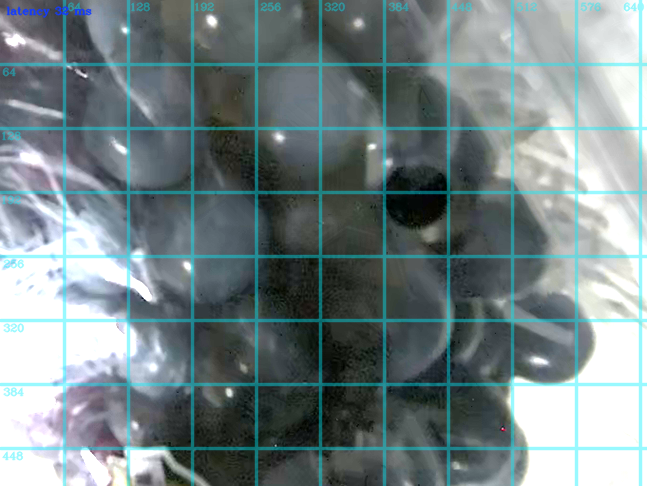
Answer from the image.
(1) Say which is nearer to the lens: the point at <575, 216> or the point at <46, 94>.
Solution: the point at <46, 94>
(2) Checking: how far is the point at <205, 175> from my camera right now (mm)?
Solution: 85mm
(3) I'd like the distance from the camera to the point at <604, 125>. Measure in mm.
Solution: 151mm
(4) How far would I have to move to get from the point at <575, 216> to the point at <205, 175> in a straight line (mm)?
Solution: 99mm
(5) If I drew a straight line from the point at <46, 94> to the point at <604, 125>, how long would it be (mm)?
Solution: 118mm
